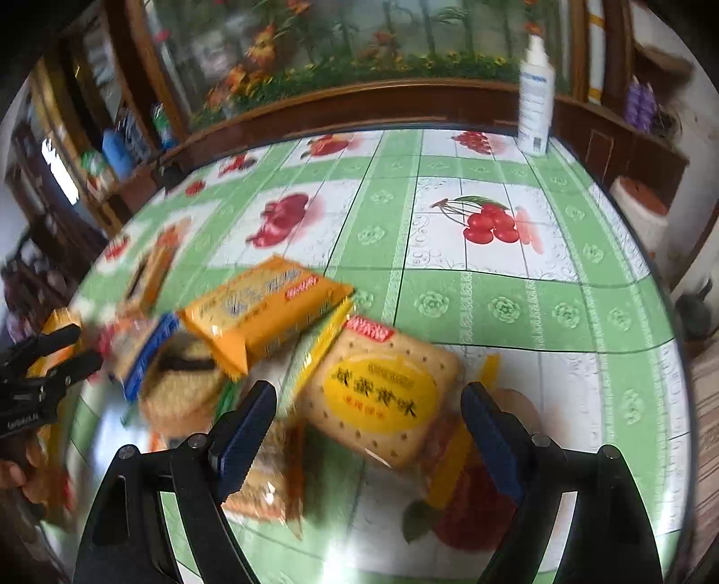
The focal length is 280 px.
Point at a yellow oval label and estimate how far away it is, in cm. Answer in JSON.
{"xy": [382, 395], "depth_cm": 12.9}
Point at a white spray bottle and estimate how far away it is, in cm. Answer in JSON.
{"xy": [535, 99], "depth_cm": 21.4}
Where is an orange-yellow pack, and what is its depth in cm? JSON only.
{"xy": [265, 310], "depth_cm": 15.4}
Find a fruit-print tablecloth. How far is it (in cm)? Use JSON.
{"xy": [494, 306], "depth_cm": 16.8}
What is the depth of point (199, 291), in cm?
22.9
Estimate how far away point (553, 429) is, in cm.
11.7
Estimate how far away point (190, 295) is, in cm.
22.8
